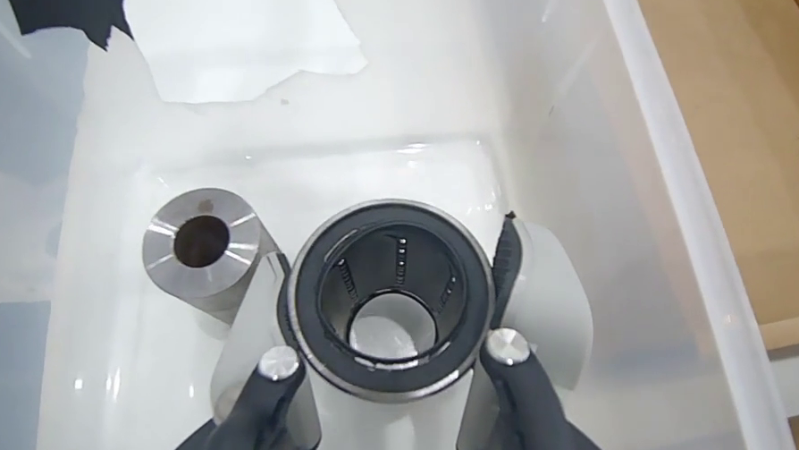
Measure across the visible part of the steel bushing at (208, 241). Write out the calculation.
Actual size ≈ 3.7 cm
Opposite edges: (175, 297), (236, 195)
Size in pixels = √((236 - 175)² + (297 - 195)²) = 119 px
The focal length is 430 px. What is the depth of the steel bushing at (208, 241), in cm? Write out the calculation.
Distance = focal length × actual size / size in pixels = 430 × 3.7 / 119 = 13.4 cm
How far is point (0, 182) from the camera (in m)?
0.129
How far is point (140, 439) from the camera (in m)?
0.163
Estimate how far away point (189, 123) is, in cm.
18.2
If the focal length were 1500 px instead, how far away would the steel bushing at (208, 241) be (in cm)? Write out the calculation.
Distance = focal length × actual size / size in pixels = 1500 × 3.7 / 119 = 46.6 cm
